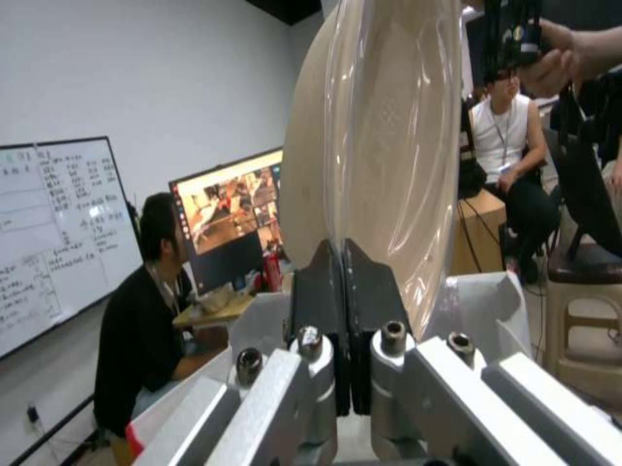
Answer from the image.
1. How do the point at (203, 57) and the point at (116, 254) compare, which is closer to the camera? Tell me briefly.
Looks like the point at (116, 254).
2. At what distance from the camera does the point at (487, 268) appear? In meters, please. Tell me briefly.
Estimated at 1.42m.
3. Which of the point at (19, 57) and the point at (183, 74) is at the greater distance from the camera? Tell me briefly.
The point at (183, 74) is deeper.
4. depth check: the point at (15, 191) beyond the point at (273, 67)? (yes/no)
No.
